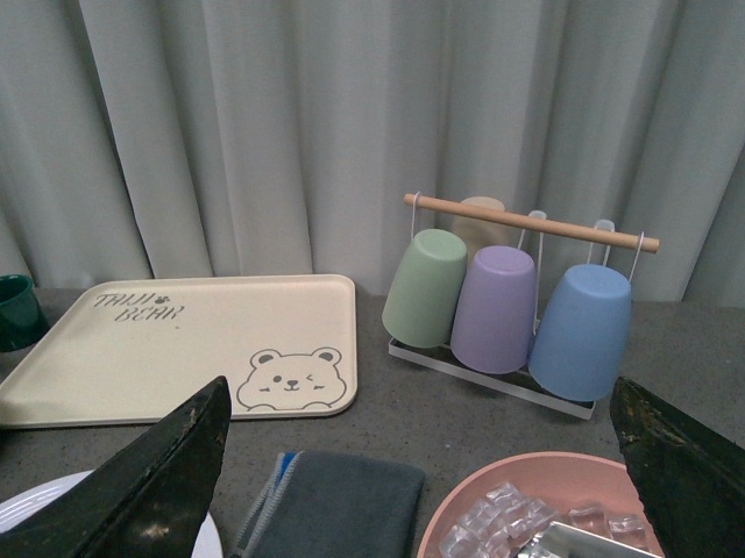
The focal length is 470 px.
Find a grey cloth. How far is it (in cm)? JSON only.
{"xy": [332, 506], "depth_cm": 36.4}
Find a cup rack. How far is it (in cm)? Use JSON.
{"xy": [503, 216], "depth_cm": 47.6}
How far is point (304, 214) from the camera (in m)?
0.619
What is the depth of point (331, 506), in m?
0.364
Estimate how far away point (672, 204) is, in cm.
60.3
